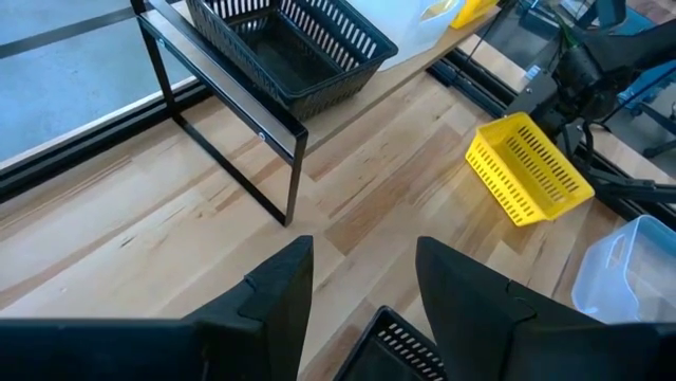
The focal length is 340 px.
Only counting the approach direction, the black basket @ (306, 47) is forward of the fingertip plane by 10 in.
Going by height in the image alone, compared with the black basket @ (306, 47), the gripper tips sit lower.
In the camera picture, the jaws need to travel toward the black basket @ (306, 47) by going up.
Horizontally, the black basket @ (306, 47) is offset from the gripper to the left.
